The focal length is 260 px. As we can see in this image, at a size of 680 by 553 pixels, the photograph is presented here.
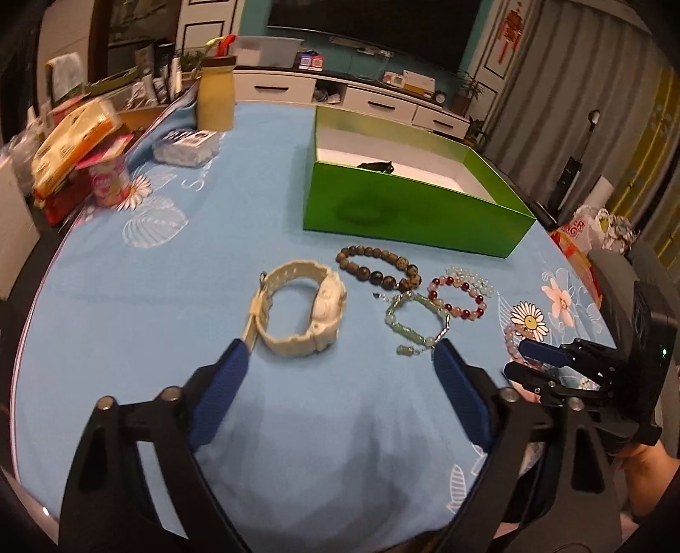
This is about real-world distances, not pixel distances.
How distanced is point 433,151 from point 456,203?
21.2 centimetres

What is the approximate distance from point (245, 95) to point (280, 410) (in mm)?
1915

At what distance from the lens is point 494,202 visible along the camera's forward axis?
33.0cm

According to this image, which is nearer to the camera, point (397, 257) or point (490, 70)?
point (397, 257)

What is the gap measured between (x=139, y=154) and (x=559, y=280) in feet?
2.185

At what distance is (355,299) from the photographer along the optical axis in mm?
208

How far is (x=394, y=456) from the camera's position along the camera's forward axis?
13.1 centimetres

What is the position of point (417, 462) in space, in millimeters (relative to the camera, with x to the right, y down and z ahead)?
(50, 125, 130)

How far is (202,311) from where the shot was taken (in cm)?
16.9

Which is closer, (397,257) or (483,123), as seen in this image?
(397,257)

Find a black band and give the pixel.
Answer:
(376, 166)

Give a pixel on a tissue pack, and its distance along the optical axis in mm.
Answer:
(184, 144), 263 mm

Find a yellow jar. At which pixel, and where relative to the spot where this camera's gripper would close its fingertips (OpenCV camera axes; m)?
[215, 101], offset (-0.204, -0.310, 0.198)

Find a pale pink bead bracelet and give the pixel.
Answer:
(510,340)

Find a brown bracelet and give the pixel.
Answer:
(388, 280)

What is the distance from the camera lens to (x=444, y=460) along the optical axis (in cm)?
13.1

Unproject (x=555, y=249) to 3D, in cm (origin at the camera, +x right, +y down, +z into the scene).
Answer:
(43.7, -4.1, 39.5)

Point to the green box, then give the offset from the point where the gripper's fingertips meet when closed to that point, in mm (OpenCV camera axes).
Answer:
(407,212), offset (65, -89, 109)

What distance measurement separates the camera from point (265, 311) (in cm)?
17.1

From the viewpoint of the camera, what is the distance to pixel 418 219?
24.8 cm

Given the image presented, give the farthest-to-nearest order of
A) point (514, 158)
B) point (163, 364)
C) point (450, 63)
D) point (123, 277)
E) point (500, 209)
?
point (514, 158) → point (450, 63) → point (500, 209) → point (123, 277) → point (163, 364)

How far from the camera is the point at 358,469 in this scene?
122 mm

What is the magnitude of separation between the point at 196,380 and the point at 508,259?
14.67 inches
